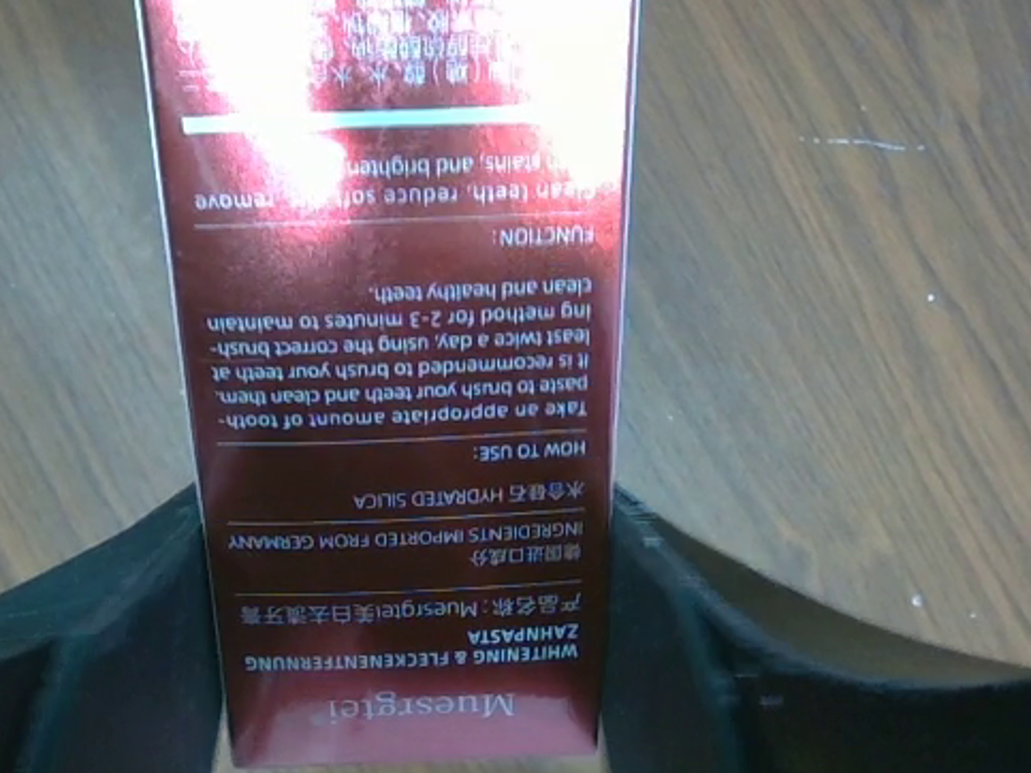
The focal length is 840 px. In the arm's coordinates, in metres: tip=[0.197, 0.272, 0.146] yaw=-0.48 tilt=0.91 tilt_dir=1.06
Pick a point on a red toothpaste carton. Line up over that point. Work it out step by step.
Red toothpaste carton: pixel (391, 39)
Going straight down, the gripper lands at: (408, 483)
Gap right in the image ≈ -0.003 m
Gap up in the image ≈ 0.054 m
Image right, in the arm's axes = (cos(yaw), sin(yaw)) = (cos(-0.48), sin(-0.48)) = (0.887, -0.462)
Image up, in the arm's axes = (-sin(yaw), cos(yaw)) = (0.462, 0.887)
Move = gap right × image right + gap up × image up = -0.003 × (0.887, -0.462) + 0.054 × (0.462, 0.887) = (0.022, 0.049) m
Target = tip + move = (0.197, 0.272) + (0.022, 0.049) = (0.219, 0.321) m
Length of the move = √(0.022² + 0.049²) = 0.054 m
Lined up before moving (within 0.02 m)? 0.054 ≥ 0.02, so no
